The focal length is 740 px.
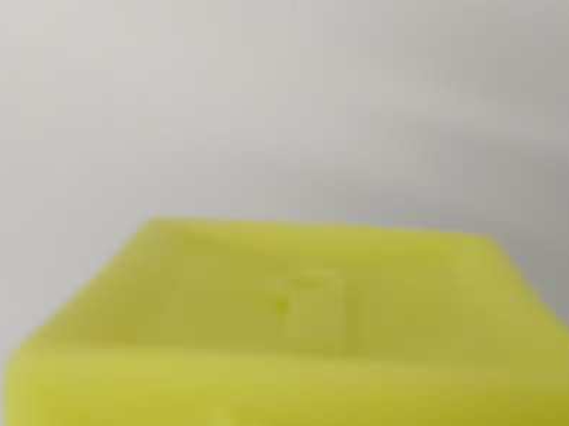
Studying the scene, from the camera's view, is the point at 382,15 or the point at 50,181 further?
the point at 50,181

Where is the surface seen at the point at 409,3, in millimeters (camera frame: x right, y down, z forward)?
(53, -89, 319)

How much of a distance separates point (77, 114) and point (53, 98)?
0.012 meters

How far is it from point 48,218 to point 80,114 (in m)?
0.051

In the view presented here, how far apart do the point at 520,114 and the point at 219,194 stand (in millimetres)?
140

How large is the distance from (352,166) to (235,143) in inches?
2.13

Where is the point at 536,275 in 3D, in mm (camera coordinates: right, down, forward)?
(119, 29, 343)

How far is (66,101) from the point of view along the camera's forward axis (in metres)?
0.335

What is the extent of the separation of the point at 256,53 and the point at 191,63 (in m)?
0.029

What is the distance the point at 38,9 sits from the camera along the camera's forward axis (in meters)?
0.327

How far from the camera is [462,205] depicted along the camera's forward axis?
33.7 centimetres

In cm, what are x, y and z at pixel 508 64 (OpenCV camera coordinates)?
(9.8, -6.4, 32.3)

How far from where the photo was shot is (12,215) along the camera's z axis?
347 mm

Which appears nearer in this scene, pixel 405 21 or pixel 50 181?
pixel 405 21

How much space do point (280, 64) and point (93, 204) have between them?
0.350ft

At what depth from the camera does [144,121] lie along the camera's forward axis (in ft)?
1.098

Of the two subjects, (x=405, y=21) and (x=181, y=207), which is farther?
(x=181, y=207)

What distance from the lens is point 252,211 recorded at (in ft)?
1.118

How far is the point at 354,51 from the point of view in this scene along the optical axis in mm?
324

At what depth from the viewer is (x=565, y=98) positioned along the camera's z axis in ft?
1.067

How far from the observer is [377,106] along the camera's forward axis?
12.95 inches
